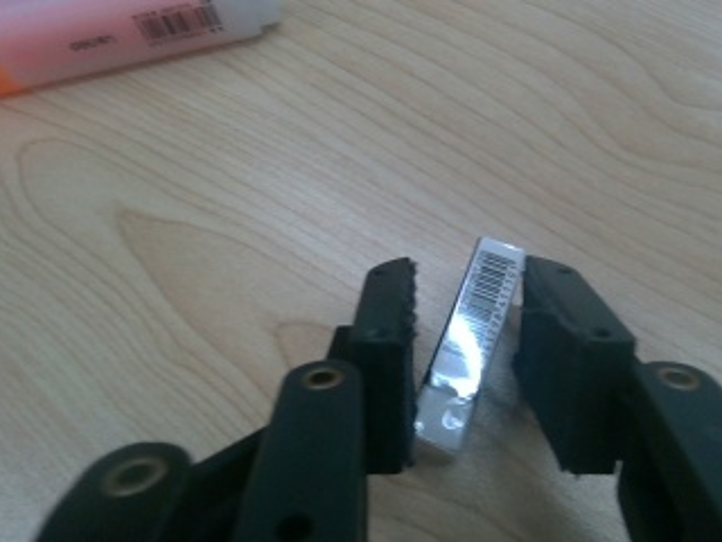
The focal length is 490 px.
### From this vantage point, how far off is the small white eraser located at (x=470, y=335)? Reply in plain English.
The estimated depth of the small white eraser located at (x=470, y=335) from the camera is 9.6 centimetres.

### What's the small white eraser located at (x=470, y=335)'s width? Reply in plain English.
The small white eraser located at (x=470, y=335) is approximately 1.0 centimetres in width.

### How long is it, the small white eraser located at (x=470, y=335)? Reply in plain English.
At full length, the small white eraser located at (x=470, y=335) measures close to 4.1 centimetres.

